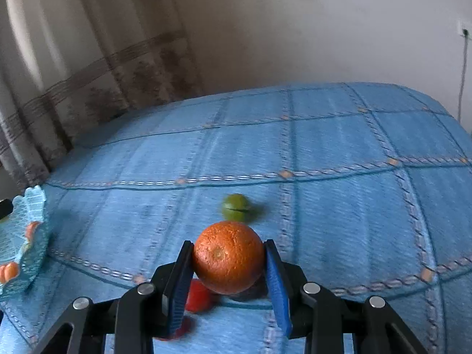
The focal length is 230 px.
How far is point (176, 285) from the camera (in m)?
0.076
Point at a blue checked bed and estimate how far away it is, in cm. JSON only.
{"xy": [339, 204], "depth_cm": 19.2}
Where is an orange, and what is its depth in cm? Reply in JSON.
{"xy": [228, 257], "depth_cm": 9.7}
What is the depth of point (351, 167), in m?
0.218
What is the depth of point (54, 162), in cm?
39.7
